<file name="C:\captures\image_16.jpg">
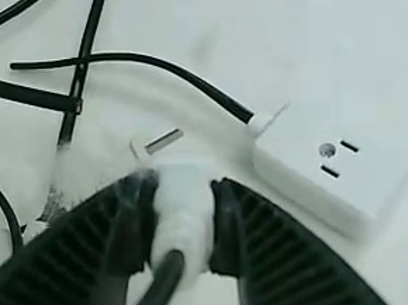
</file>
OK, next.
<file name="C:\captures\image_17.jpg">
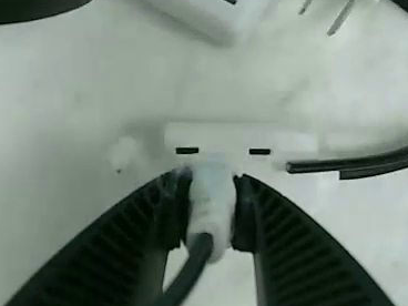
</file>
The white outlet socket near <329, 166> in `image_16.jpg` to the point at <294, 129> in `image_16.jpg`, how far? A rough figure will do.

19mm.

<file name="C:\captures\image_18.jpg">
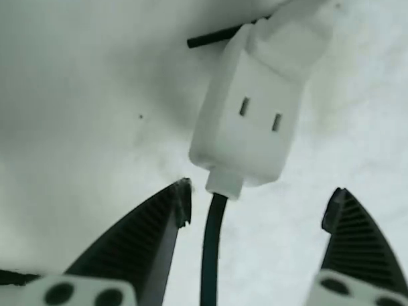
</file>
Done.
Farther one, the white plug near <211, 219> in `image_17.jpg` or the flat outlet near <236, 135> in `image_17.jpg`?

The flat outlet.

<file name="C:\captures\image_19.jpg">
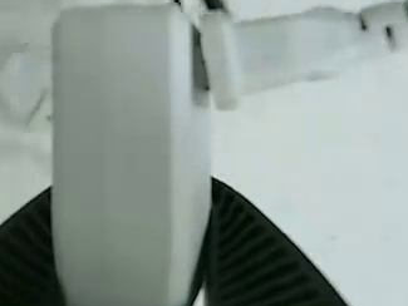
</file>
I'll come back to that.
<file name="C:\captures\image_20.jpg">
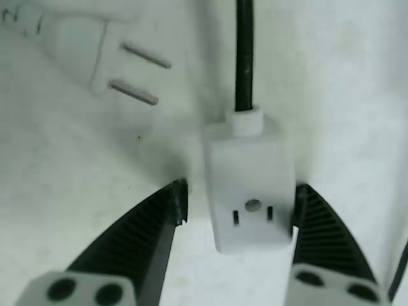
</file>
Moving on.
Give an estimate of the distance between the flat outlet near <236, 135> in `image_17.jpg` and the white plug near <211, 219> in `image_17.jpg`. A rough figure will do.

54mm.

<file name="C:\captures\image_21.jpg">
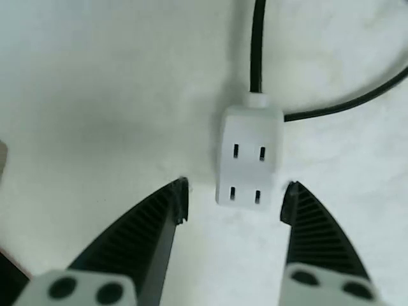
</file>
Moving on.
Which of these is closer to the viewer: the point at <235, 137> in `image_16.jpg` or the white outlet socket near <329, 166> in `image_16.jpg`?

The white outlet socket near <329, 166> in `image_16.jpg`.

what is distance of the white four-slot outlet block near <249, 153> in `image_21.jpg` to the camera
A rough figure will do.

134mm.

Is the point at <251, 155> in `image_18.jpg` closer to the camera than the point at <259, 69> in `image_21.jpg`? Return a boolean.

True

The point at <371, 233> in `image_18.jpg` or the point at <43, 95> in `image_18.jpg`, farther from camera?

The point at <43, 95> in `image_18.jpg`.

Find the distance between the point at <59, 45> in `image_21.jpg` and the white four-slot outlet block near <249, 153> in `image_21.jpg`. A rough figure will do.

100mm.

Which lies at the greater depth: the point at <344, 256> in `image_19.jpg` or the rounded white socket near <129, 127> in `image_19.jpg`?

The point at <344, 256> in `image_19.jpg`.

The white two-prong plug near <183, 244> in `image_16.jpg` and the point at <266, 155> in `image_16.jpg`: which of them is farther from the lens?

The point at <266, 155> in `image_16.jpg`.

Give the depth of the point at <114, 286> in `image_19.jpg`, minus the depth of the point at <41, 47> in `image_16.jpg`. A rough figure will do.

-201mm.

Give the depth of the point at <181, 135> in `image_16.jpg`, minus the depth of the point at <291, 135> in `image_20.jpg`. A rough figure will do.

148mm.

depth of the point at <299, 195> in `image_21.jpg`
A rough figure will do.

119mm.

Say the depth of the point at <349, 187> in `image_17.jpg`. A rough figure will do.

163mm.

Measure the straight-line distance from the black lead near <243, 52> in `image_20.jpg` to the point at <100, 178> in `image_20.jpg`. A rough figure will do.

78mm.

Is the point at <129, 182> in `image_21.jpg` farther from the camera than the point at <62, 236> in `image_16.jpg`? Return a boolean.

True

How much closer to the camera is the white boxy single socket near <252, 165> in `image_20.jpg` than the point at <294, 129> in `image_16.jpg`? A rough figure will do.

131mm.

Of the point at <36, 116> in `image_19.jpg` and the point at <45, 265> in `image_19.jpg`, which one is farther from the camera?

The point at <36, 116> in `image_19.jpg`.

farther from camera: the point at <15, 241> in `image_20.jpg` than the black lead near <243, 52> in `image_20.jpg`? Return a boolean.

True

